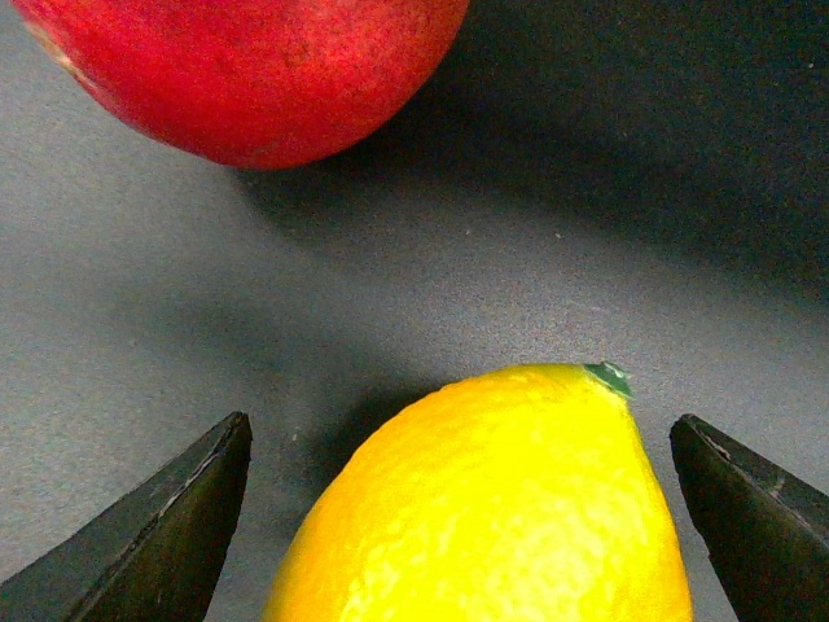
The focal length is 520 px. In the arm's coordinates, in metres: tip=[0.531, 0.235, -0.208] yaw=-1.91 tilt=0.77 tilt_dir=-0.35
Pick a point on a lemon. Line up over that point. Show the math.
Lemon: pixel (492, 507)
Going straight down, the gripper lands at: (455, 433)
Error right in the image ≈ 0.001 m
Error up in the image ≈ -0.010 m
Image right, in the arm's axes = (cos(yaw), sin(yaw)) = (cos(-1.91), sin(-1.91)) = (-0.333, -0.943)
Image up, in the arm's axes = (-sin(yaw), cos(yaw)) = (0.943, -0.333)
Move = error right × image right + error up × image up = 0.001 × (-0.333, -0.943) + (-0.010) × (0.943, -0.333) = (-0.010, 0.002) m
Target = tip + move = (0.531, 0.235) + (-0.010, 0.002) = (0.521, 0.237) m
Distance to move = √((-0.010)² + 0.002²) = 0.010 m
Lined up before moving (within 0.02 m)? 0.010 < 0.02, so yes
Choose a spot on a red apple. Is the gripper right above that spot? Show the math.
Red apple: pixel (248, 66)
Going straight down, the gripper lands at: (455, 433)
Error right in the image ≈ -0.032 m
Error up in the image ≈ 0.047 m
Image right, in the arm's axes = (cos(yaw), sin(yaw)) = (cos(-1.91), sin(-1.91)) = (-0.333, -0.943)
Image up, in the arm's axes = (-sin(yaw), cos(yaw)) = (0.943, -0.333)
Move = error right × image right + error up × image up = -0.032 × (-0.333, -0.943) + 0.047 × (0.943, -0.333) = (0.055, 0.015) m
Target = tip + move = (0.531, 0.235) + (0.055, 0.015) = (0.586, 0.250) m
Distance to move = √(0.055² + 0.015²) = 0.057 m
Lined up (within 0.02 m)? 0.057 ≥ 0.02, so no
